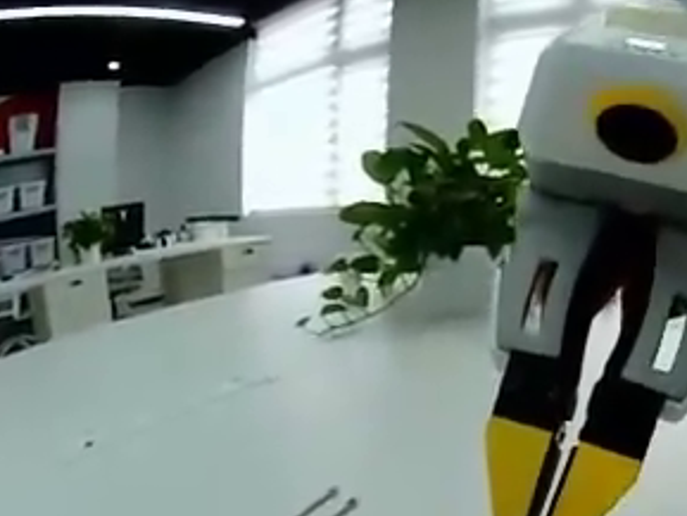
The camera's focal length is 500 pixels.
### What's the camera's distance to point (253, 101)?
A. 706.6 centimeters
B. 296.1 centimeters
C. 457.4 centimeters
C

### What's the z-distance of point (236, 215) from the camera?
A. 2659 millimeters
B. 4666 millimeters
B

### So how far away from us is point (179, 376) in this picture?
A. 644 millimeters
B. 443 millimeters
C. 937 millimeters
A

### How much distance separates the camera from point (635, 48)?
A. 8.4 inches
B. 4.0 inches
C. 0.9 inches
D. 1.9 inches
B

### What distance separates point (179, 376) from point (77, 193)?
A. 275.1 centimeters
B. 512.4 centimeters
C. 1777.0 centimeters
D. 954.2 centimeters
B

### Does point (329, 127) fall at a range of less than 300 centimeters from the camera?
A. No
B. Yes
A

